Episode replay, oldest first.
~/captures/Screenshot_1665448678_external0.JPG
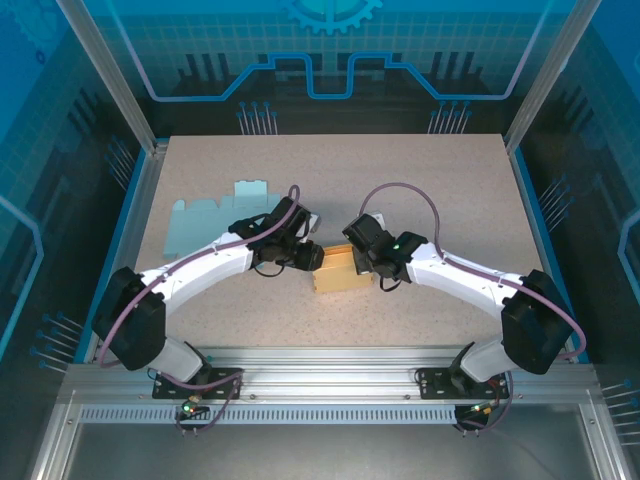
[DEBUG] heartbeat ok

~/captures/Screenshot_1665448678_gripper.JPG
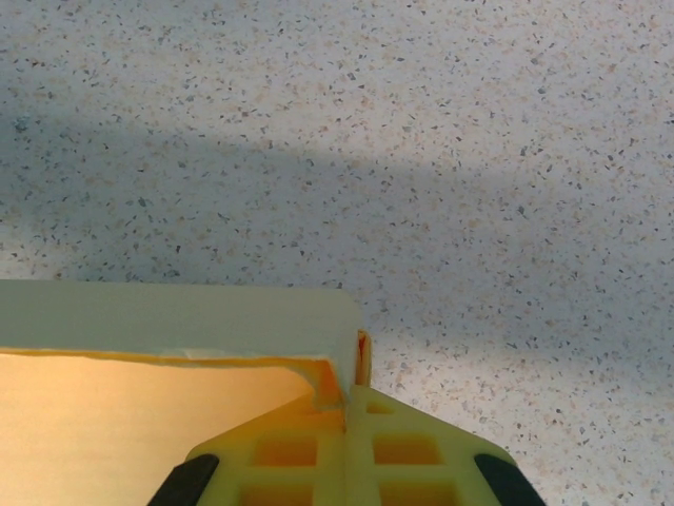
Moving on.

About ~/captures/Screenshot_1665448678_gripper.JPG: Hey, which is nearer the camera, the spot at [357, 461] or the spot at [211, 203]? spot at [357, 461]
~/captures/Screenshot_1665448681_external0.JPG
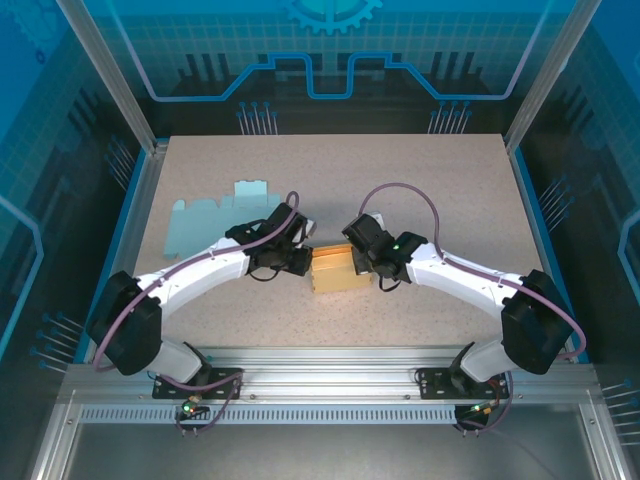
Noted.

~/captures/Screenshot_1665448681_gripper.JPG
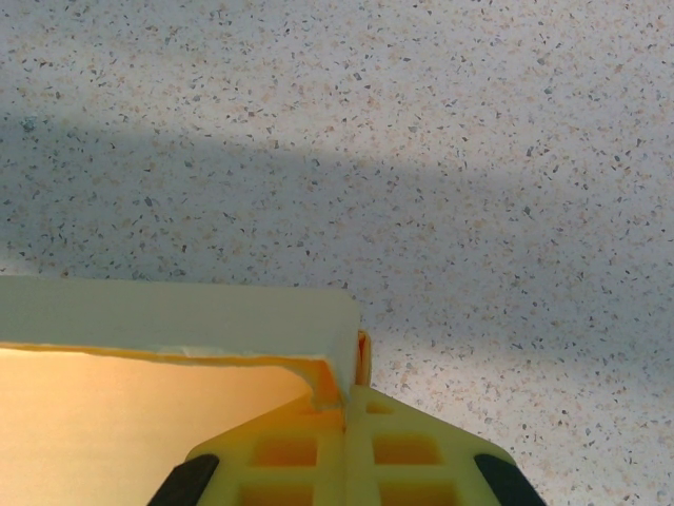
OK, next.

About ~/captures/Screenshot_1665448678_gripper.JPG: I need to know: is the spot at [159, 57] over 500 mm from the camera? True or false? false
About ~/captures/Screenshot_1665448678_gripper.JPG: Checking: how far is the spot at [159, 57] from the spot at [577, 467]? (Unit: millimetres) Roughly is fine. 291
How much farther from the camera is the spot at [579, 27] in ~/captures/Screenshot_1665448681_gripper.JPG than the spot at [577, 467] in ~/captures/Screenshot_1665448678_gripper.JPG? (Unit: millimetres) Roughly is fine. 31
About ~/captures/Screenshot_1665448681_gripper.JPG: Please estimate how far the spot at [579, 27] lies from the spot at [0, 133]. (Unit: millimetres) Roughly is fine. 309
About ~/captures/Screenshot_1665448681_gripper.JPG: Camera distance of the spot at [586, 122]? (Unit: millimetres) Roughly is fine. 219
